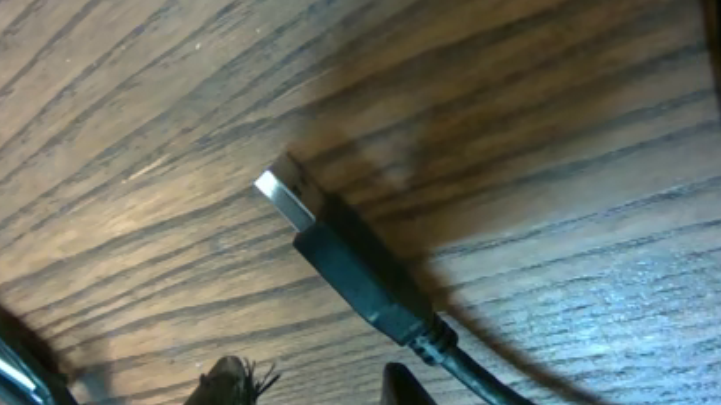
Question: Not the pixel distance, the real one: how far is the plug at (339, 247) from the spot at pixel (480, 18) in inches?
Answer: 1.8 in.

Question: Which lies at the greater depth: the spot at pixel (6, 303) or the plug at (339, 247)?
Answer: The spot at pixel (6, 303).

Question: Please report the distance between the lens and the spot at pixel (25, 212). [inches]
Answer: 5.3 in.

